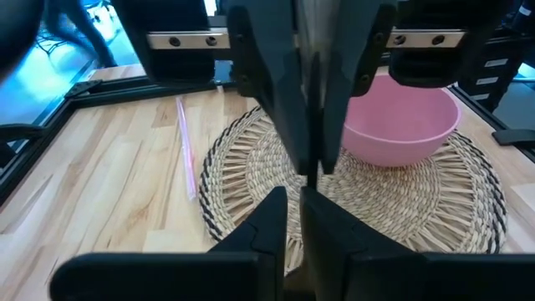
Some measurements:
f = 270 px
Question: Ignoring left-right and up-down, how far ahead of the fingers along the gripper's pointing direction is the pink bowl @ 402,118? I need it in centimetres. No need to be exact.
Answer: 28cm from the fingertips.

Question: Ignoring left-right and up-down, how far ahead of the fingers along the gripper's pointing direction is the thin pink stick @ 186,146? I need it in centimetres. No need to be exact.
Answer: 32cm from the fingertips.

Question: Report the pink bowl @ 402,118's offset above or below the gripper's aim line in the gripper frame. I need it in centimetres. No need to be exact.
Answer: Move the gripper 3cm down.

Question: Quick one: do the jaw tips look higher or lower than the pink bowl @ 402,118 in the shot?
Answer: The jaw tips are lower in the shot.

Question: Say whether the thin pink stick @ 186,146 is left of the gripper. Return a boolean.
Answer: true

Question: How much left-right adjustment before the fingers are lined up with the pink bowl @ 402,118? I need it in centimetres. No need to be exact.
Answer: It's 18cm right.

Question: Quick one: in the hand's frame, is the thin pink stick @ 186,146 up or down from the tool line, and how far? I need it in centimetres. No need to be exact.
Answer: The gripper should go 9cm down.

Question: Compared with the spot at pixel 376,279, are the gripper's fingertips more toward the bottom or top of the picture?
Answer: The gripper's fingertips are closer to the top edge than the spot at pixel 376,279.

